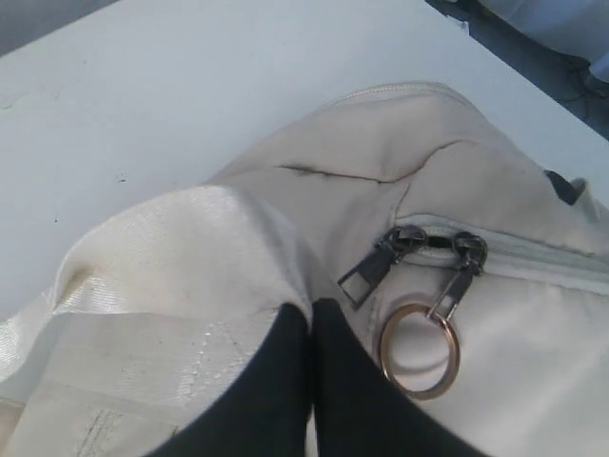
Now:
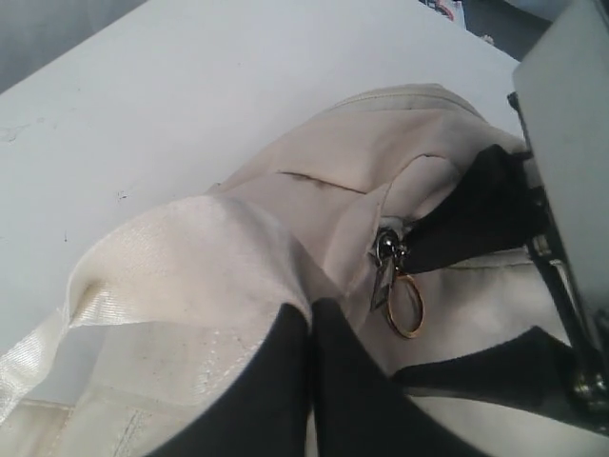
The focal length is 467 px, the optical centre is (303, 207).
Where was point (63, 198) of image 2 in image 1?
[56, 176]
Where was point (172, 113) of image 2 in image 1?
[179, 98]
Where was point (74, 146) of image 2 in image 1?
[73, 121]
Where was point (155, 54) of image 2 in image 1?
[165, 35]
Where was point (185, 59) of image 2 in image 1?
[196, 44]
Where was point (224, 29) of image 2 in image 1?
[238, 18]
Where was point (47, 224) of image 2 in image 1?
[36, 202]
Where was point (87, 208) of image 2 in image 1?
[81, 188]
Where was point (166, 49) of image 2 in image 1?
[177, 32]
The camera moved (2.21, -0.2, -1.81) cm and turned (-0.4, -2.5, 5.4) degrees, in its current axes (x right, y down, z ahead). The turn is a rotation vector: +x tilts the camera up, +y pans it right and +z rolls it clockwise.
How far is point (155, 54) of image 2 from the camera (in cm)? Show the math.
In image 1: (165, 35)
Lens distortion: small
With the camera's turn undone = (165, 35) rotated by (0.4, 2.5, -5.4) degrees = (171, 46)
Disparity in x = 171 - 155 = 16 px
Pixels from centre = 171 - 303 = -132 px
Depth = (focal length × move right - pixels from centre × move ahead) / disparity = (467 × 2.21 - (-132) × (-1.81)) / 16 = (1032.07 - 238.92) / 16 = 793.15 / 16 = 49.6 cm
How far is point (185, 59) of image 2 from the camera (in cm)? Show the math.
In image 1: (196, 44)
Lens distortion: small
With the camera's turn undone = (196, 44) rotated by (0.4, 2.5, -5.4) degrees = (202, 52)
Disparity in x = 202 - 185 = 17 px
Pixels from centre = 202 - 303 = -101 px
Depth = (focal length × move right - pixels from centre × move ahead) / disparity = (467 × 2.21 - (-101) × (-1.81)) / 17 = (1032.07 - 182.81) / 17 = 849.26 / 17 = 50.0 cm
